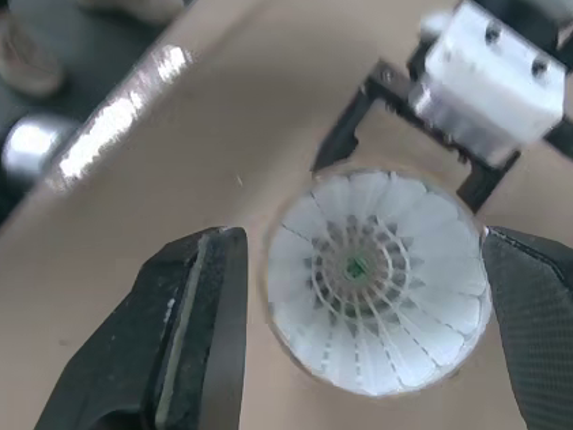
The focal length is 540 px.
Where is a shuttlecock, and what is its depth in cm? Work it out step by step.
Pixel: (376, 278)
Opposite edges: (357, 171), (394, 394)
Span in the image = √((394 − 357)² + (394 − 171)²) = 226 px
Physical span ≈ 7.1 cm
Depth = focal length × physical span / span in the image = 540 × 7.1 / 226 = 17.0 cm
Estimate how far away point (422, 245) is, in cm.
17.5
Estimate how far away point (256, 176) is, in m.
0.31
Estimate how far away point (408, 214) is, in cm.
17.6
